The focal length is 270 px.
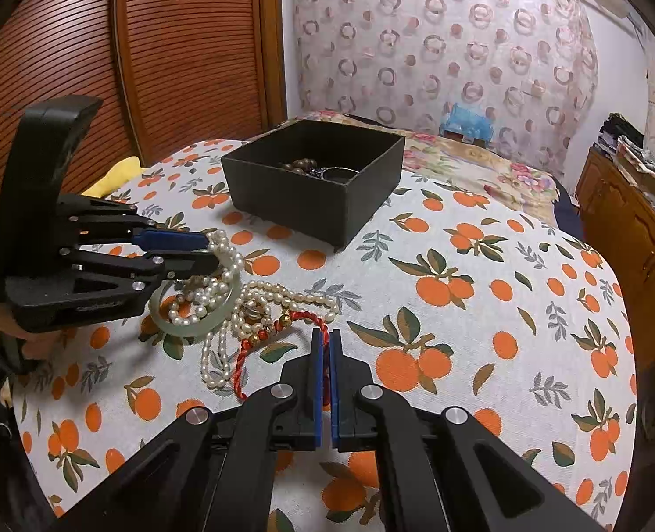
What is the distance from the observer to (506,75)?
1185mm

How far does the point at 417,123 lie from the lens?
177.0 cm

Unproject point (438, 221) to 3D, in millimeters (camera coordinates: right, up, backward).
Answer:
(102, 41, -234)

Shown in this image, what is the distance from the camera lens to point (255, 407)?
0.07 m

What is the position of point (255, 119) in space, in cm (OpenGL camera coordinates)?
(-36.3, 74.7, -119.4)

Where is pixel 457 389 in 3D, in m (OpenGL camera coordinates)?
(0.074, -0.069, -0.128)

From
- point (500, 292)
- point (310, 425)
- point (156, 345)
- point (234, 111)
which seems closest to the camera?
point (310, 425)

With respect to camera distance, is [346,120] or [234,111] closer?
[234,111]

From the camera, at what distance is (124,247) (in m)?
0.23

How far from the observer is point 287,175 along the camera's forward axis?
0.617 feet

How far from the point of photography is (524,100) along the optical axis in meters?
1.21

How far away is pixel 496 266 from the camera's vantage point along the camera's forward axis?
19.2 centimetres

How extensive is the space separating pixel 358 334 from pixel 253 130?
1.34 metres

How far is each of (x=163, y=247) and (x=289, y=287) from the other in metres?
0.09

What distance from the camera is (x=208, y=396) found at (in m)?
0.13

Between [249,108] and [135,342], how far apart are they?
129.7 cm

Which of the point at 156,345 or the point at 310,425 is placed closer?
the point at 310,425

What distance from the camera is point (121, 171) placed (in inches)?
20.58

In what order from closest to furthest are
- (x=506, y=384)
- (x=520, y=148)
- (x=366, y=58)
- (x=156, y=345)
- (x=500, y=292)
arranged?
(x=506, y=384)
(x=156, y=345)
(x=500, y=292)
(x=520, y=148)
(x=366, y=58)

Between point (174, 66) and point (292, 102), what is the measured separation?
156.8cm

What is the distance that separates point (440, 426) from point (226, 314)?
140 millimetres

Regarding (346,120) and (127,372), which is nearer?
(127,372)

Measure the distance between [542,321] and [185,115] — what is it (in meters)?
1.17
